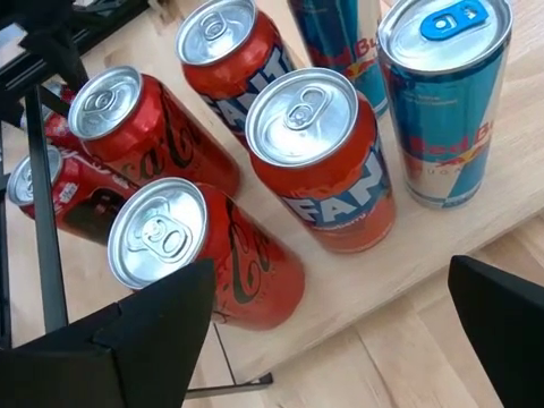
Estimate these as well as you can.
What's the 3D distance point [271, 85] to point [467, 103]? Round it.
about 4 inches
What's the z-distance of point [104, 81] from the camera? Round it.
about 9 inches
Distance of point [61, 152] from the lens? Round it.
about 12 inches
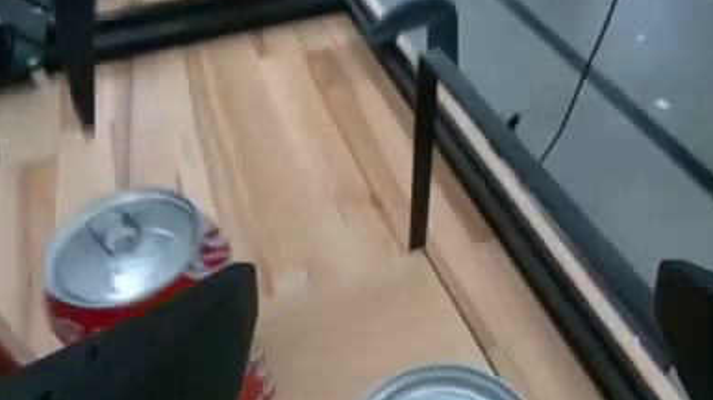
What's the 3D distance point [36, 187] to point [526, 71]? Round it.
about 70 inches
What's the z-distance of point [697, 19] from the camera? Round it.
about 86 inches
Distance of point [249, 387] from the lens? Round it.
about 10 inches
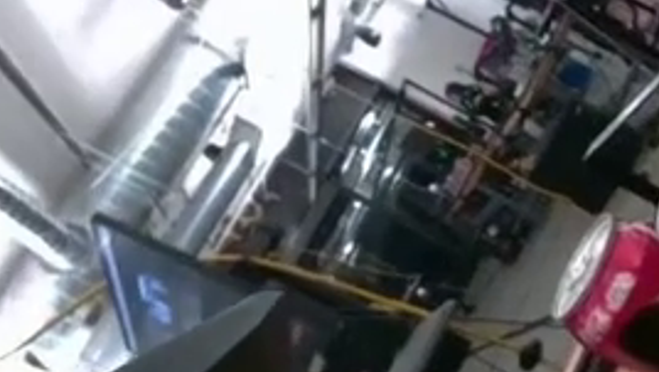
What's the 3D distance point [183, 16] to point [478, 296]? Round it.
about 98 inches
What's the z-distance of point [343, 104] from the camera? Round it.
about 197 inches
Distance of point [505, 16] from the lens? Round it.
about 183 inches
